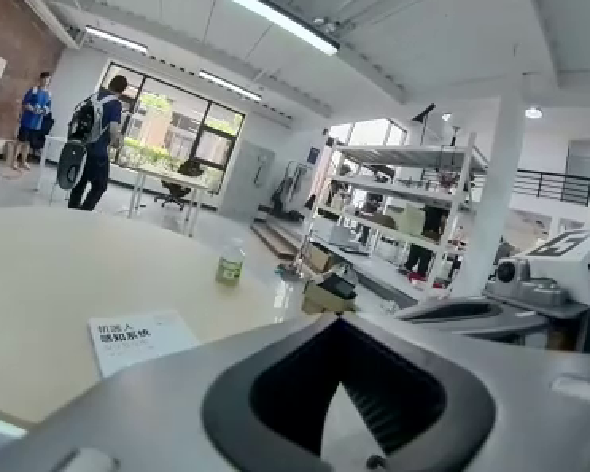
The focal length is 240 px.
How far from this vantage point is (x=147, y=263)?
707mm

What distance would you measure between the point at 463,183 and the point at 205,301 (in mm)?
1868

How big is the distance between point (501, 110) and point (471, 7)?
3.367 ft

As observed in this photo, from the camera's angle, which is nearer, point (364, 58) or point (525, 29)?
point (525, 29)

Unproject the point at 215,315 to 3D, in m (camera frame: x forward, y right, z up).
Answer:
(0.589, -0.197, -0.198)

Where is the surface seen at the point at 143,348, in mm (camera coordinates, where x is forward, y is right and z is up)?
(393, -271, -206)

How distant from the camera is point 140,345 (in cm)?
39.6

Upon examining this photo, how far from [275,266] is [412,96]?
3.028 meters

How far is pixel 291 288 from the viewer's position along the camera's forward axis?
2.781 meters

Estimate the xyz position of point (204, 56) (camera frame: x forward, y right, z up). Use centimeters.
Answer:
(313.2, -154.7, 279.0)

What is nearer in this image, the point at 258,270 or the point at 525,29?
the point at 525,29

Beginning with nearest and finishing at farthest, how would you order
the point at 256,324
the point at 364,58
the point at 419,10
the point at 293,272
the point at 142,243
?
the point at 256,324 → the point at 142,243 → the point at 419,10 → the point at 364,58 → the point at 293,272

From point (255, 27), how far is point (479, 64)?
2.651m

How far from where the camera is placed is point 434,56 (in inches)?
70.14

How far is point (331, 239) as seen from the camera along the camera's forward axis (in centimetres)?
286.8

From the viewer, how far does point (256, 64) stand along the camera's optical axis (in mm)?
3351

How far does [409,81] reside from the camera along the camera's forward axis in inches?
96.03

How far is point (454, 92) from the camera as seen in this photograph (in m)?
2.108

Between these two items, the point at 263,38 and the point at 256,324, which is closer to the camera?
the point at 256,324

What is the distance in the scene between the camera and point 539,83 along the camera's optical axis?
123.6 centimetres

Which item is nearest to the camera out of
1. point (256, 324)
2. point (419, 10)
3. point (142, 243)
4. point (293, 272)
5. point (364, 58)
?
point (256, 324)

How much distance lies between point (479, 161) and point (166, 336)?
2328 millimetres

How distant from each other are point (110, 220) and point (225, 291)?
62.6cm
